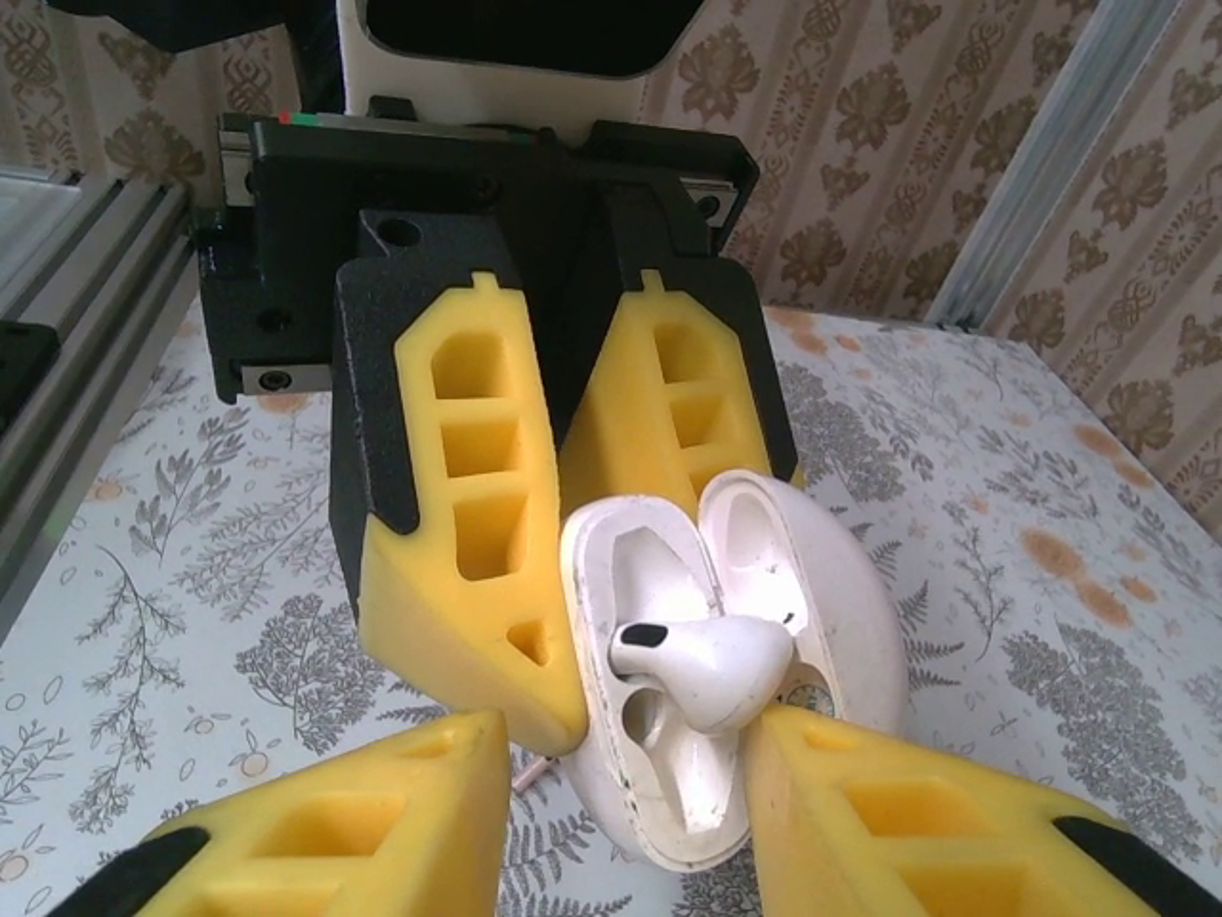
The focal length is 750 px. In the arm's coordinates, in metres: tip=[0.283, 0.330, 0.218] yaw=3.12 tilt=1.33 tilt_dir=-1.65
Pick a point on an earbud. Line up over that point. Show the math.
Earbud: at (709, 660)
Where the gripper would land: (626, 742)
Gap right in the picture ≈ 0.006 m
Gap up in the picture ≈ 0.001 m
Picture right, in the arm's axes = (cos(yaw), sin(yaw)) = (cos(3.12), sin(3.12)) = (-1.000, 0.022)
Picture up, in the arm's axes = (-sin(yaw), cos(yaw)) = (-0.022, -1.000)
Move = gap right × picture right + gap up × picture up = 0.006 × (-1.000, 0.022) + 0.001 × (-0.022, -1.000) = (-0.006, -0.001) m
Target = tip + move = (0.283, 0.330) + (-0.006, -0.001) = (0.277, 0.329) m
Length of the move = √((-0.006)² + (-0.001)²) = 0.006 m
Already lined up (within 0.02 m)? 0.006 < 0.02, so yes
